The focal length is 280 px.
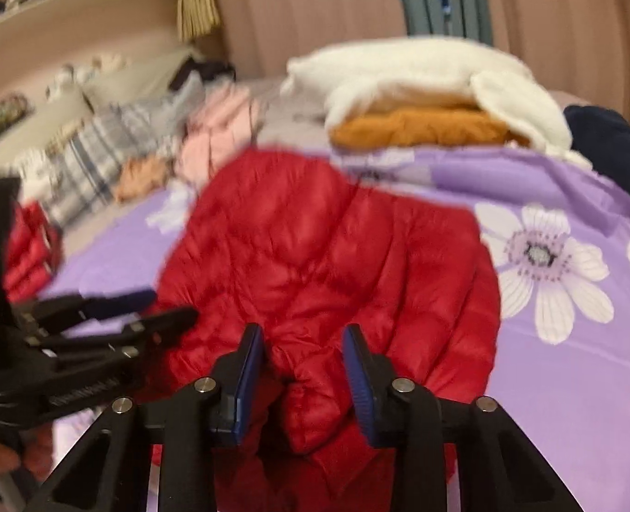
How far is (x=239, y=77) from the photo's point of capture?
137.4cm

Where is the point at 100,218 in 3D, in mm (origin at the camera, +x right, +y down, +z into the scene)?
(-592, -107, 621)

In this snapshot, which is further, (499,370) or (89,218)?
(89,218)

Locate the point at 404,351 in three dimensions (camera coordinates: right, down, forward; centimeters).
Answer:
(4.5, 4.8, 13.3)

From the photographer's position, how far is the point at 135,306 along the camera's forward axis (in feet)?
0.566

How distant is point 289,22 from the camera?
40.72 inches

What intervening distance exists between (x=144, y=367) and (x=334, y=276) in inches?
4.17

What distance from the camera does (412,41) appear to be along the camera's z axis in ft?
1.338

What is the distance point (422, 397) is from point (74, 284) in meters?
0.575

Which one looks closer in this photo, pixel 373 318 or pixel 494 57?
pixel 373 318

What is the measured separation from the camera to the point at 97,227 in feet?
1.890

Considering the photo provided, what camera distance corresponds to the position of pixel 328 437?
0.105 m

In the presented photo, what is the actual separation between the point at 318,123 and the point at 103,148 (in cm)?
70.6

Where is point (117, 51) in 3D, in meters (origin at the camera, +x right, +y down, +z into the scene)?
(-0.993, -1.061, 0.904)

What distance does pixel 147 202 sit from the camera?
615 mm

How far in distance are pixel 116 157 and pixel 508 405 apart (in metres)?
1.057

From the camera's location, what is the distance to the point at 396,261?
0.162 meters

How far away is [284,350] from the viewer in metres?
0.123

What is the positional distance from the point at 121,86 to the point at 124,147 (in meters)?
0.477

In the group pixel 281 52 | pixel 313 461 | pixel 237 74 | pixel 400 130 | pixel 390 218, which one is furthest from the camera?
pixel 237 74

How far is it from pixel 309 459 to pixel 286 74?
1.548 meters

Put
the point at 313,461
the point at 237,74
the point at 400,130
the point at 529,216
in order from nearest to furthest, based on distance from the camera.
the point at 313,461 < the point at 529,216 < the point at 400,130 < the point at 237,74
